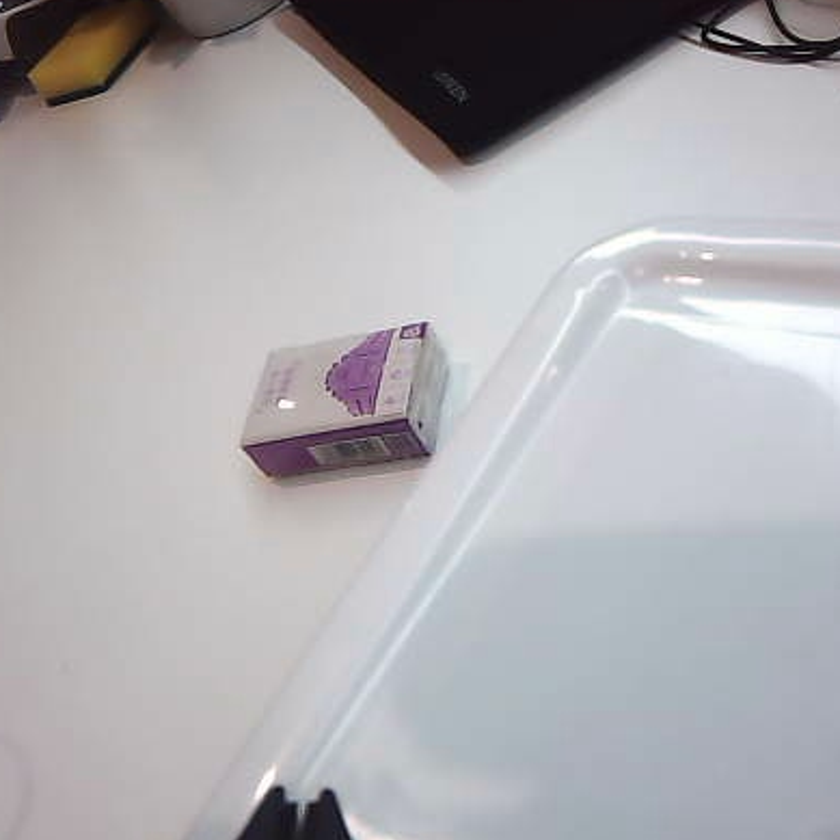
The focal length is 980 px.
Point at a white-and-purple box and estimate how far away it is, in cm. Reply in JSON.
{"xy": [353, 398], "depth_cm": 38.0}
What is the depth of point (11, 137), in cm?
83.8
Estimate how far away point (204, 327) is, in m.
0.52
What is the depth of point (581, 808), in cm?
26.7
